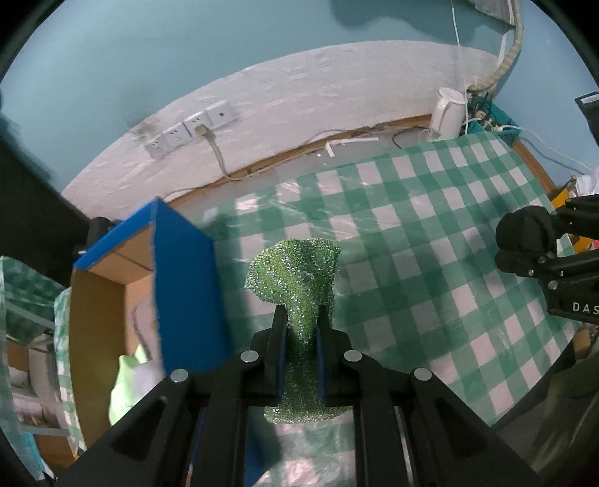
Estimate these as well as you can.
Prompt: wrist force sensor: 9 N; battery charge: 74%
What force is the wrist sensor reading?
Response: 9 N

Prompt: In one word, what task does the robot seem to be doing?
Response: Tidying

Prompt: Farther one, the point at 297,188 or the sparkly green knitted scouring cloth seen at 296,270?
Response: point at 297,188

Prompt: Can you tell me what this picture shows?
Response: A black robot gripper holds a sparkly green cloth above a table with a green and white checked cover, with an open blue-sided box to the left and part of another robot arm to the right.

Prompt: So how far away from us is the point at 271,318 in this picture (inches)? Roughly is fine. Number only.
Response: 10

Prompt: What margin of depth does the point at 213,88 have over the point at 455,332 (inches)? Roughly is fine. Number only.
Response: 13

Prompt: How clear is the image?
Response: It is reasonably clear and evenly lit, with wide-angle distortion and dark corners.

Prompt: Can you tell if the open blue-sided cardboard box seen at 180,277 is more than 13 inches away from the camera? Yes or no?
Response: no

